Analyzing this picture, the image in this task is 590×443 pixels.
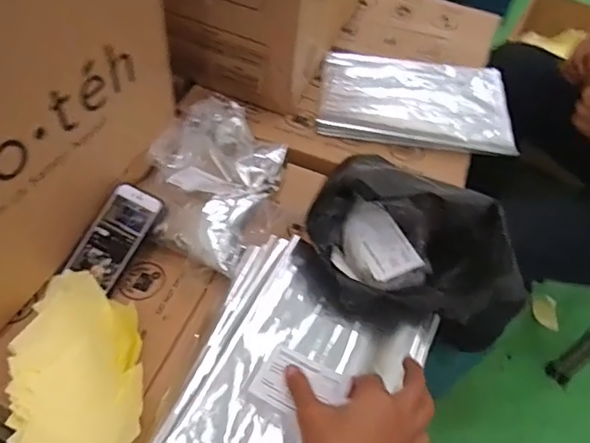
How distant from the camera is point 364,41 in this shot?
0.916 meters

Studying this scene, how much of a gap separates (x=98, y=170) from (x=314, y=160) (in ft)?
0.887

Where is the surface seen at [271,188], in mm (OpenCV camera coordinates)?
(-30, -43, 655)

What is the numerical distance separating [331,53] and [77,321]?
602mm

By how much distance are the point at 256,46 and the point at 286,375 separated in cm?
46.1

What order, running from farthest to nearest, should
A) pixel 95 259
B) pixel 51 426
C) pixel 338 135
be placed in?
pixel 338 135, pixel 95 259, pixel 51 426

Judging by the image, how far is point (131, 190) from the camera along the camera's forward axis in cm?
61.4

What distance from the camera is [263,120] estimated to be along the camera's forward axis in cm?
77.8

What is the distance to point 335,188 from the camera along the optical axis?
546 millimetres

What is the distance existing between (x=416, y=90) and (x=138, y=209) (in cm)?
49.1

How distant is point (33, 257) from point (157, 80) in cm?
25.1

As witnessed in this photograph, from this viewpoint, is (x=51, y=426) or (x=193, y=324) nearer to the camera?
(x=51, y=426)

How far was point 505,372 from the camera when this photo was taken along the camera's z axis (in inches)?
41.89

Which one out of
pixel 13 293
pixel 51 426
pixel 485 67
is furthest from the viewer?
pixel 485 67

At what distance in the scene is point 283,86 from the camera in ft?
2.448

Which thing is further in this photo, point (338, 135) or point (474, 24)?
point (474, 24)

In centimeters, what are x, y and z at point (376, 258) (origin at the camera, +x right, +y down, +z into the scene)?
(8.9, 4.0, 55.6)

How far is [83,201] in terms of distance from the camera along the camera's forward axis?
0.586 metres

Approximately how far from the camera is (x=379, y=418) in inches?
16.27

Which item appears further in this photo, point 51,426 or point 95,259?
point 95,259

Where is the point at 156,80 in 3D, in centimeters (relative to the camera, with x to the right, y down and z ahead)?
(-16.8, -17.1, 61.9)

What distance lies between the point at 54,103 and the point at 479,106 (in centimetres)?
62.0

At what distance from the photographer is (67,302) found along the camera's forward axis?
0.554 metres
